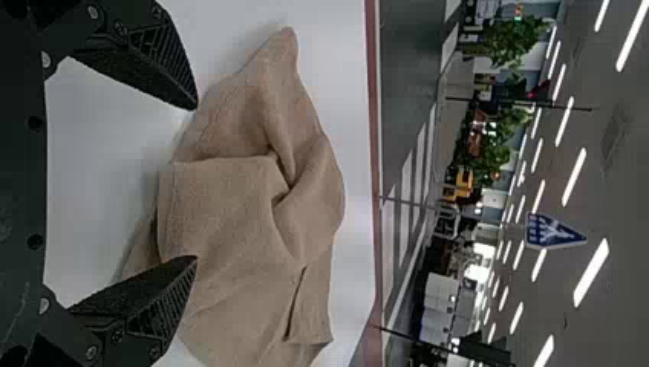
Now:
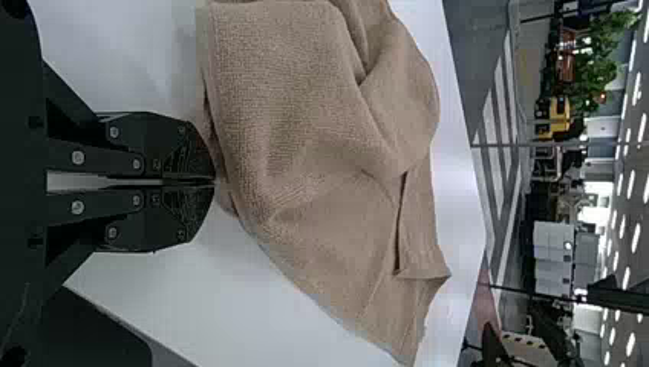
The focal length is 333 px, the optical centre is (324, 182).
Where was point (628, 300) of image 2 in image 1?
[490, 355]
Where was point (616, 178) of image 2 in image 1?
[498, 244]
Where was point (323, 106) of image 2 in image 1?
[245, 238]
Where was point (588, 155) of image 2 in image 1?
[481, 220]
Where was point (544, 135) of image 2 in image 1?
[449, 197]
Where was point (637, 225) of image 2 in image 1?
[506, 287]
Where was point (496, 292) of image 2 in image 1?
[385, 335]
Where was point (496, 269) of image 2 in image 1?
[389, 313]
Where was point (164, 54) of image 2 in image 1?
[129, 190]
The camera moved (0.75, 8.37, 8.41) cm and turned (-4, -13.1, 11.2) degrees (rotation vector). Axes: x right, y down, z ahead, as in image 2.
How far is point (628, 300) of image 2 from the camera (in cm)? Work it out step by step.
In image 1: (490, 355)
Lens distortion: small
With the camera's turn undone = (490, 355) rotated by (4, 13.1, -11.2) degrees = (626, 305)
Parallax in y = 305 - 300 = 5 px, too small to triangulate
Depth ≈ 391.4 cm
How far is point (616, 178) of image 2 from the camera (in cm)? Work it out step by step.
In image 1: (498, 244)
Lens distortion: small
With the camera's turn undone = (498, 244) rotated by (4, 13.1, -11.2) degrees = (616, 180)
Parallax in y = 180 - 178 = 2 px, too small to triangulate
Depth ≈ 836.9 cm
